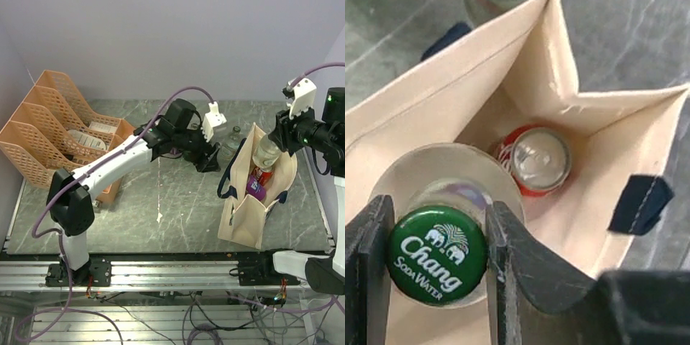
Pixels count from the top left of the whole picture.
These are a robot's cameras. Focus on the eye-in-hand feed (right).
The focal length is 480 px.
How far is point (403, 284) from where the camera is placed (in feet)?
0.412

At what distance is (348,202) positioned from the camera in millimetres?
314

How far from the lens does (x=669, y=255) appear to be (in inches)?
22.23

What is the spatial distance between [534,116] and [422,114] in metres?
0.162

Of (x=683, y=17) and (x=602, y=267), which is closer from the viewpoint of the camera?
(x=602, y=267)

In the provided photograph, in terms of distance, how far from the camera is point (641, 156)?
1.007ft

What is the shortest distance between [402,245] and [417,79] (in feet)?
0.596

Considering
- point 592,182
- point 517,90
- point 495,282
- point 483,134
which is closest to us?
point 495,282

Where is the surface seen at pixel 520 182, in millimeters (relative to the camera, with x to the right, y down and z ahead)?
(1, 8, 411)

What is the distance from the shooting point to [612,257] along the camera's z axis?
0.300 m

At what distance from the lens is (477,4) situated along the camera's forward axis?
1.383 ft

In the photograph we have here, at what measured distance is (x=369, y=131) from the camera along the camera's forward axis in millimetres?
300

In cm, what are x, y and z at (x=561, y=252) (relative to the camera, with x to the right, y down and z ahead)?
(3.1, 5.8, 36.1)

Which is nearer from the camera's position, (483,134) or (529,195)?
(529,195)

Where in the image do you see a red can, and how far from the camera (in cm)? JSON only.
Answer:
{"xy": [536, 160], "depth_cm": 41.6}

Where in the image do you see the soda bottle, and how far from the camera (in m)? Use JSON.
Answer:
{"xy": [439, 253], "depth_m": 0.125}

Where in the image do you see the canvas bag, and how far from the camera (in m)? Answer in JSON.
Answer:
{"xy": [430, 103], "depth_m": 0.305}

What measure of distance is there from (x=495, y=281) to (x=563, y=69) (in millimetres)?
195

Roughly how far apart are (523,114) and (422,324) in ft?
0.719

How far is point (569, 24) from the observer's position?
0.550 m
